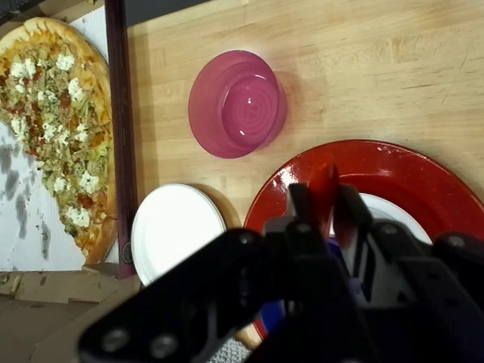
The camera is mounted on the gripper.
- Need the closer of the pink bowl located at (238, 102) and the larger red plate located at (391, 172) to the camera.
- The larger red plate.
- how far away is the small white plate located at (178, 223) from the larger red plate located at (391, 172)
- 27.9 centimetres.
- Verify: width of the pink bowl located at (238, 102) > 6 centimetres? Write 1 for yes and 0 for no.
- 1
- If I'm looking through this camera, how far away is the small white plate located at (178, 223)?
- 51.7 centimetres.
